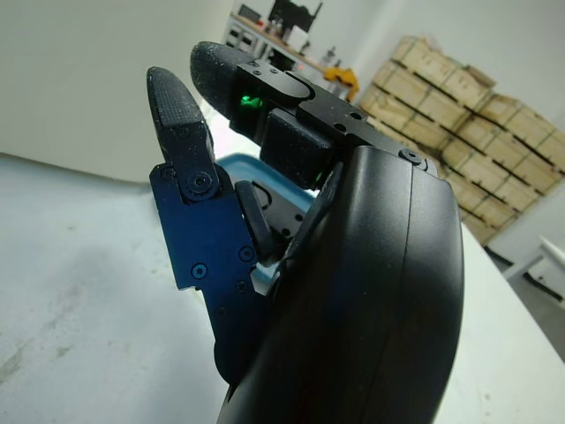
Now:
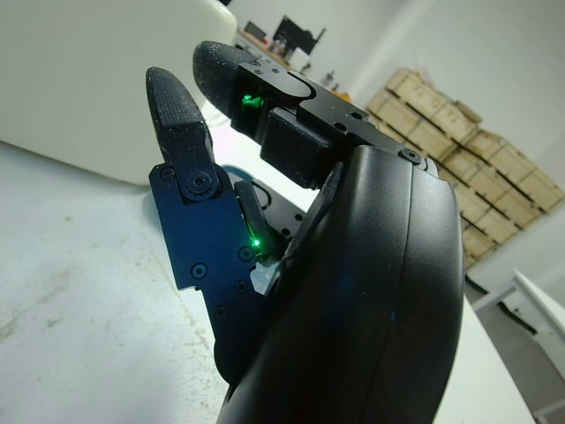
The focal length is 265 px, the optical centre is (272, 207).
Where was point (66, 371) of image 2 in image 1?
[85, 406]
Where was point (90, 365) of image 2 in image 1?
[112, 395]
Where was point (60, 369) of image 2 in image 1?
[78, 404]
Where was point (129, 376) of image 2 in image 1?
[157, 403]
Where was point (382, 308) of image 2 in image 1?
on the gripper
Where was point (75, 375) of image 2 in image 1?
[96, 410]
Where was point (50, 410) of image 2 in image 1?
out of view
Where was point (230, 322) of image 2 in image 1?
on the gripper
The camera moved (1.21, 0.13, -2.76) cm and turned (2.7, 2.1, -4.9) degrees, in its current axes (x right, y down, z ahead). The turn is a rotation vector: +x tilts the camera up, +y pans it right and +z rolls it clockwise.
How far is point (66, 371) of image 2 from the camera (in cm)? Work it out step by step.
Match in image 1: (85, 406)
Lens distortion: small
Without the rotation = (85, 406) rotated by (-2.7, -2.1, 4.9) degrees = (45, 414)
Parallax in y = 414 − 371 = 43 px
Pixels from centre = 414 − 207 = 207 px
Depth = (focal length × move down − pixels from centre × move ahead) ÷ parallax = (265 × 0.13 − 207 × (-2.76)) ÷ 43 = (34.45 − (-571.32)) ÷ 43 = 605.77 ÷ 43 = 14.1 cm
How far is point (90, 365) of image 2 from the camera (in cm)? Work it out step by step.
Match in image 1: (112, 395)
Lens distortion: small
Without the rotation = (112, 395) rotated by (-2.7, -2.1, 4.9) degrees = (75, 404)
Parallax in y = 404 − 365 = 39 px
Pixels from centre = 404 − 207 = 197 px
Depth = (focal length × move down − pixels from centre × move ahead) ÷ parallax = (265 × 0.13 − 197 × (-2.76)) ÷ 39 = (34.45 − (-543.72)) ÷ 39 = 578.17 ÷ 39 = 14.8 cm
